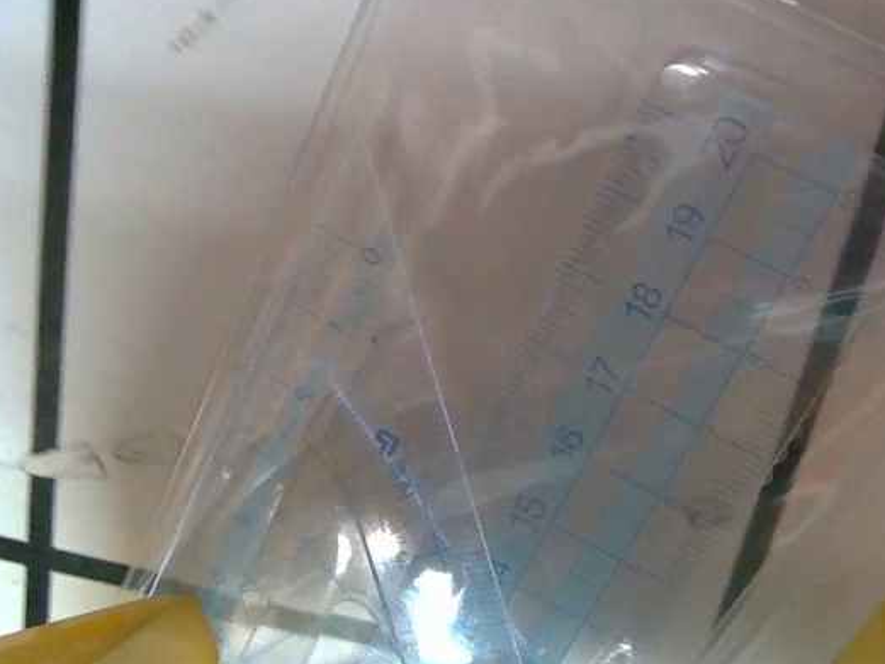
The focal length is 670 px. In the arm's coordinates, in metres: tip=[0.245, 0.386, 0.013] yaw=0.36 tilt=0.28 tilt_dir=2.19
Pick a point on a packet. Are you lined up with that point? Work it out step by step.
Packet: pixel (603, 371)
Going straight down, the gripper lands at: (516, 615)
Gap right in the image ≈ 0.011 m
Gap up in the image ≈ 0.035 m
Image right, in the arm's axes = (cos(yaw), sin(yaw)) = (cos(0.36), sin(0.36)) = (0.936, 0.352)
Image up, in the arm's axes = (-sin(yaw), cos(yaw)) = (-0.352, 0.936)
Move = gap right × image right + gap up × image up = 0.011 × (0.936, 0.352) + 0.035 × (-0.352, 0.936) = (-0.002, 0.037) m
New position = tip + move = (0.245, 0.386) + (-0.002, 0.037) = (0.243, 0.423) m
Distance to move = √((-0.002)² + 0.037²) = 0.037 m
Lined up (within 0.02 m)? 0.037 ≥ 0.02, so no
